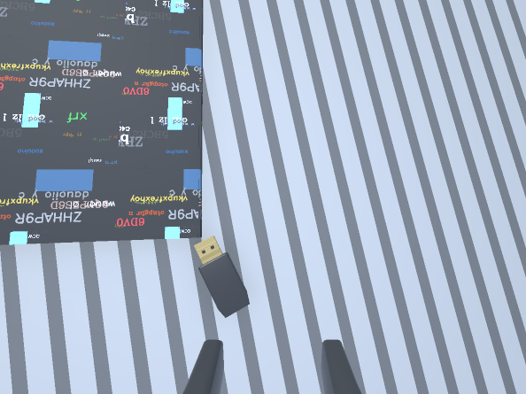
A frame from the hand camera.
Input: Shift needed to aim at the book at (98, 104), excluding any forward motion? Answer in a sentence.
Output: To center the book at (98, 104) on the tool axis, the gripper moves 9.9 cm left and 8.5 cm up.
Input: Shift needed to aim at pixel (142, 235), excluding any forward motion? Answer in a sentence.
Output: To center pixel (142, 235) on the tool axis, the gripper moves 7.1 cm left and 1.6 cm up.
Input: Shift needed to aim at pixel (120, 378), excluding any forward motion? Answer in a sentence.
Output: To center pixel (120, 378) on the tool axis, the gripper moves 8.1 cm left and 5.5 cm down.
Input: If the gripper were to line up with the USB stick at (221, 277), would it shift left or right? Answer in a sentence.
Output: Relative to the end effector, the USB stick at (221, 277) falls on the left.
